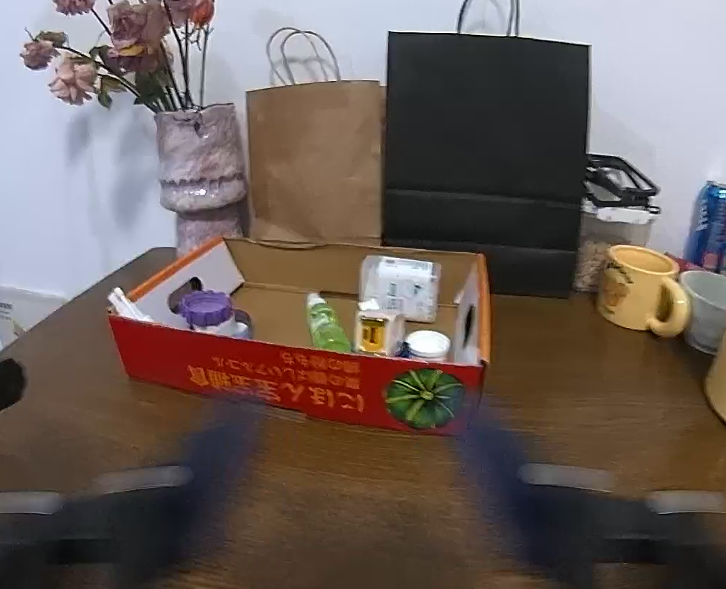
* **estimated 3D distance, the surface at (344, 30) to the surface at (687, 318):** 57.7 centimeters
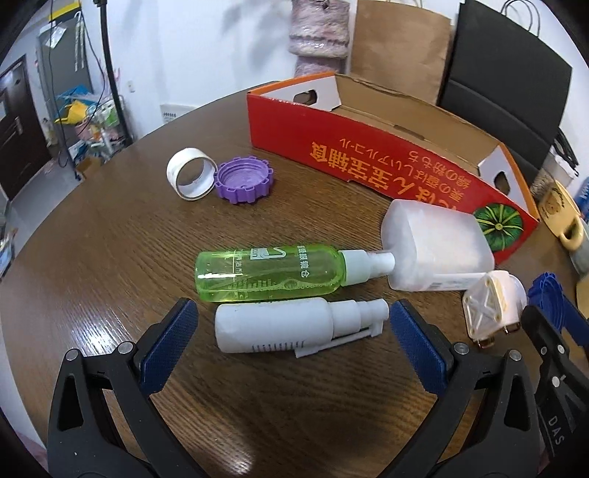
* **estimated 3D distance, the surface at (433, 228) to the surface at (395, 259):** 3.5 centimeters
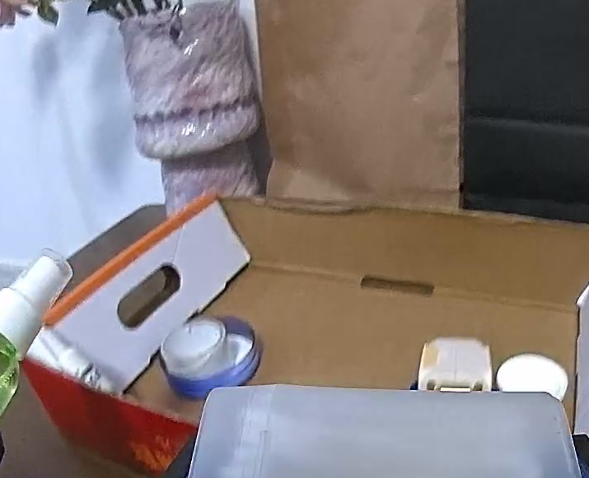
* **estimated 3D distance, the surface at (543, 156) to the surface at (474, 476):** 31.6 centimeters
